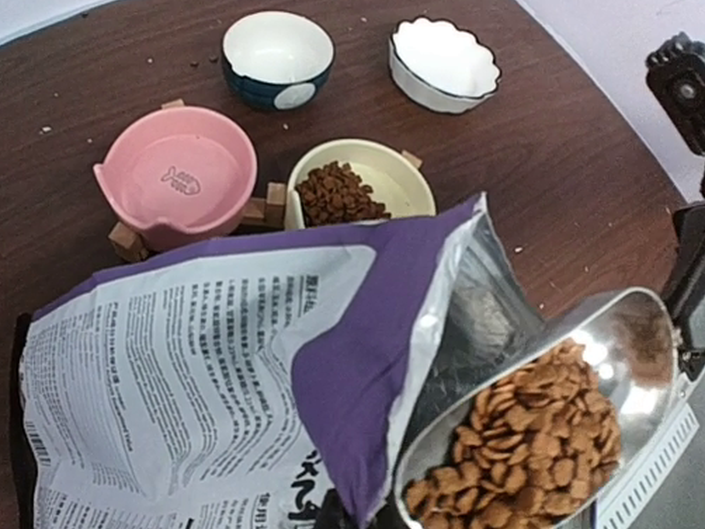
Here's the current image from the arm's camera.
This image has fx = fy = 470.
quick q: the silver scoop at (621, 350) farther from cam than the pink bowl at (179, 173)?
no
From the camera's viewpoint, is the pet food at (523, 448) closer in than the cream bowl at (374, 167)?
yes
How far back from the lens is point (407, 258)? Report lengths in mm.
142 mm
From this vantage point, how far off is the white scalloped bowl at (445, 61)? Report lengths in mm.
546 mm
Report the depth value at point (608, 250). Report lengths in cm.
51.2 cm
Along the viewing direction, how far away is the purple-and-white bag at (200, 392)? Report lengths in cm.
17.3 cm
